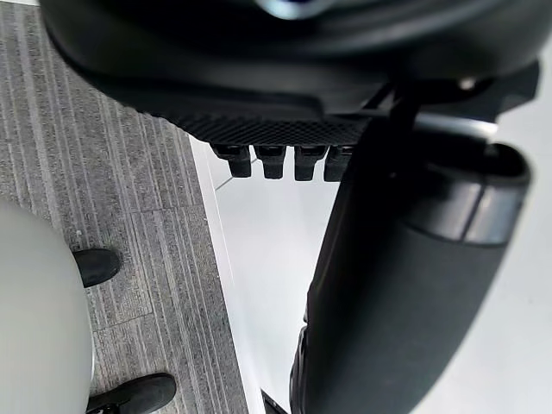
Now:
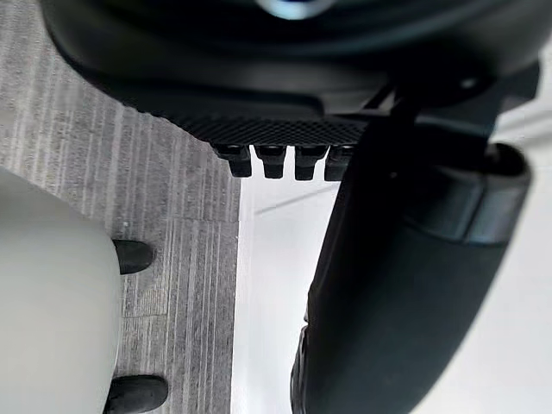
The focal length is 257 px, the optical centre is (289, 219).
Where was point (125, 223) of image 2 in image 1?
[78, 232]
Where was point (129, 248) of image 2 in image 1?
[91, 257]
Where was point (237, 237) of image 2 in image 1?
[206, 219]
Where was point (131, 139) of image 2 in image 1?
[56, 138]
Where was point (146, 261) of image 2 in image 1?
[113, 267]
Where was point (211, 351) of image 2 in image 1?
[209, 335]
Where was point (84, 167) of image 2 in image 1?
[13, 182]
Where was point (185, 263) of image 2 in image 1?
[158, 257]
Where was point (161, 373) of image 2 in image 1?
[164, 368]
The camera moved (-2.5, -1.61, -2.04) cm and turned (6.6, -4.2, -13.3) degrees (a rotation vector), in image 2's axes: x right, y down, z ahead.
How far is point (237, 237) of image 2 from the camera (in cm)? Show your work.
Match in image 1: (206, 219)
Lens distortion: small
Without the rotation = (206, 219) rotated by (-6.6, 4.2, 13.3) degrees = (225, 232)
Parallax in x = 225 - 237 = -12 px
Pixels from centre = 225 - 289 = -64 px
Depth = (focal length * move right - pixels from centre * move ahead) / parallax = (257 * (-2.5) - (-64) * (-2.04)) / (-12) = (-642.5 - 130.56) / (-12) = -773.06 / (-12) = 64.4 cm
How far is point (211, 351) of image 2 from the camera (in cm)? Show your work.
Match in image 1: (209, 335)
Lens distortion: small
Without the rotation = (209, 335) rotated by (-6.6, 4.2, 13.3) degrees = (197, 348)
Parallax in x = 197 - 211 = -14 px
Pixels from centre = 197 - 289 = -92 px
Depth = (focal length * move right - pixels from centre * move ahead) / parallax = (257 * (-2.5) - (-92) * (-2.04)) / (-14) = (-642.5 - 187.68) / (-14) = -830.18 / (-14) = 59.3 cm
